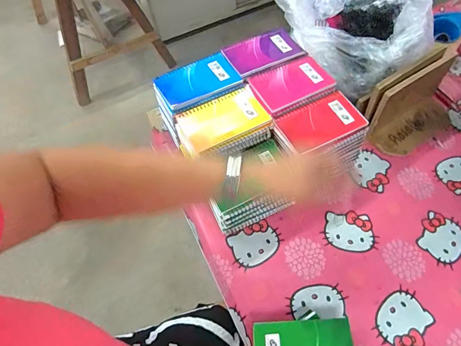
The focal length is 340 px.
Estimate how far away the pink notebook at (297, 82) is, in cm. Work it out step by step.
Opposite edges: (258, 100), (325, 70)
Actual span ≈ 12.7 cm
Apparent span = √((325 - 258)² + (100 - 70)²) = 73 px
Depth = focal length · actual span / apparent span = 340 · 12.7 / 73 = 59.2 cm
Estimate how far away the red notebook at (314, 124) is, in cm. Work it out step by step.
Opposite edges: (273, 123), (368, 123)
Actual span ≈ 15.4 cm
Apparent span = 368 - 273 = 95 px
Depth = focal length · actual span / apparent span = 340 · 15.4 / 95 = 55.1 cm
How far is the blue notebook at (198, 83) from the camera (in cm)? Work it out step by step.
Opposite edges: (156, 98), (233, 66)
Actual span ≈ 14.4 cm
Apparent span = √((233 - 156)² + (98 - 66)²) = 83 px
Depth = focal length · actual span / apparent span = 340 · 14.4 / 83 = 59.0 cm
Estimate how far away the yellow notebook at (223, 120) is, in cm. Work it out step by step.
Opposite edges: (178, 146), (265, 109)
Actual span ≈ 15.3 cm
Apparent span = √((265 - 178)² + (146 - 109)²) = 95 px
Depth = focal length · actual span / apparent span = 340 · 15.3 / 95 = 54.8 cm
